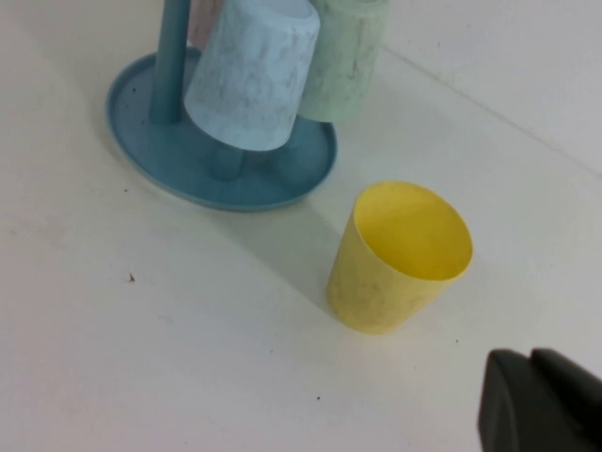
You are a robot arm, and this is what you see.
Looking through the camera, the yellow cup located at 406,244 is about 39.2 centimetres away.
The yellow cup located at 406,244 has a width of 6.8 centimetres.
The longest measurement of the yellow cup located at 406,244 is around 10.3 centimetres.
